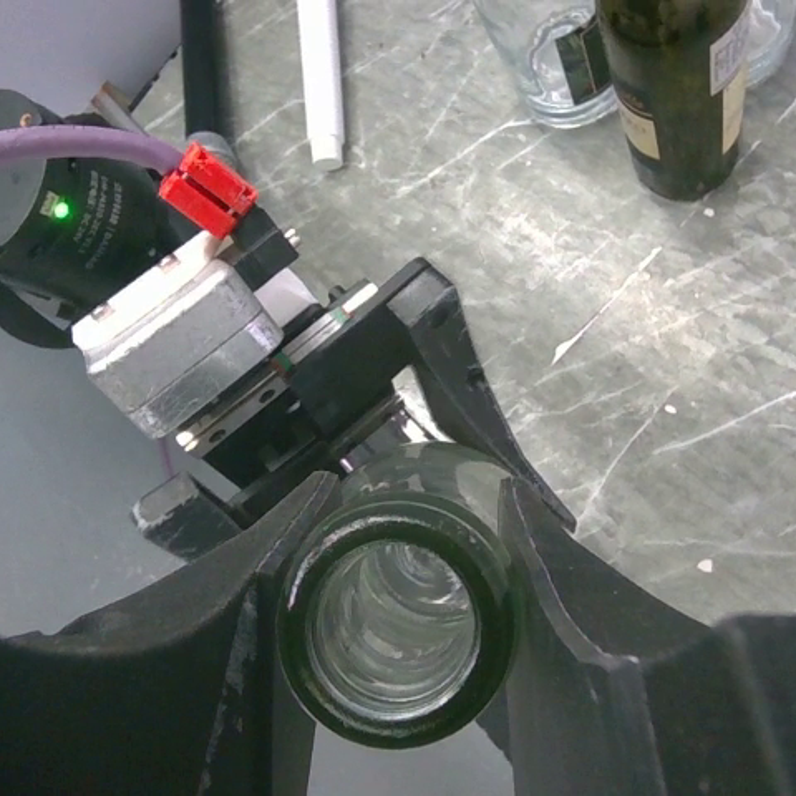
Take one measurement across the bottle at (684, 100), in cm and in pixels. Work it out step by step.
Real span ≈ 7.0 cm
Edge pixels: (619, 100), (742, 100)
Apparent span = 742 − 619 = 123 px
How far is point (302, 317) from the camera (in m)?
0.221
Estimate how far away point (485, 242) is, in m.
0.565
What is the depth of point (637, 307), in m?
0.515
